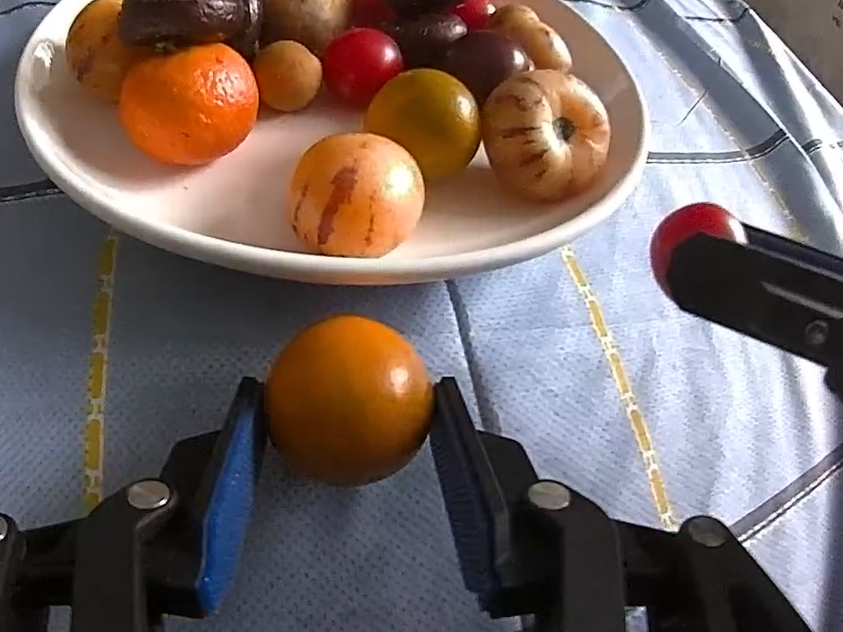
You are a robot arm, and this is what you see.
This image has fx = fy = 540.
**Question:** Which way should the wrist camera pan, right or left, to bring the white plate at (614, 172) to the middle of the image?
**Answer:** right

**Question:** Would turning the camera to the left make the white plate at (614, 172) drift toward the edge of the frame?
**Answer:** yes

